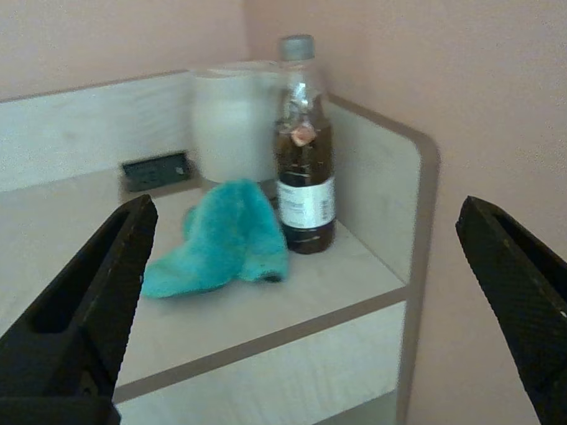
[request] Give me a length estimate for the dark bottle.
[reply] 23.0 cm
[request] How far should the jaws open to grab the dark bottle?
[reply] 5.6 cm
